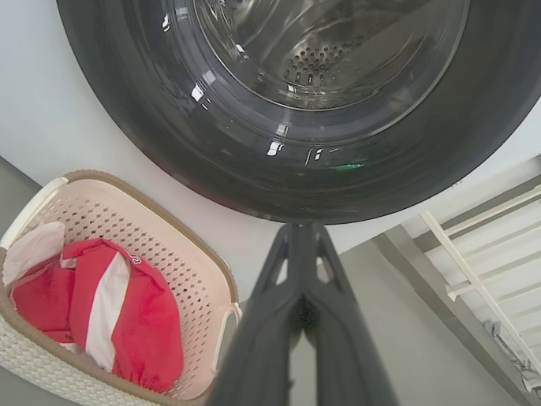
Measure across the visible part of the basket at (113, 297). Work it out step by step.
Physical size ≈ 23.7 cm
Edge pixels: (63, 396), (159, 207)
Size in pixels = √((159 - 63)² + (396 - 207)²) = 212 px
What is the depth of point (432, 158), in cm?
43.6
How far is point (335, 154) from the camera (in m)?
0.461
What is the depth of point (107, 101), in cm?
42.4
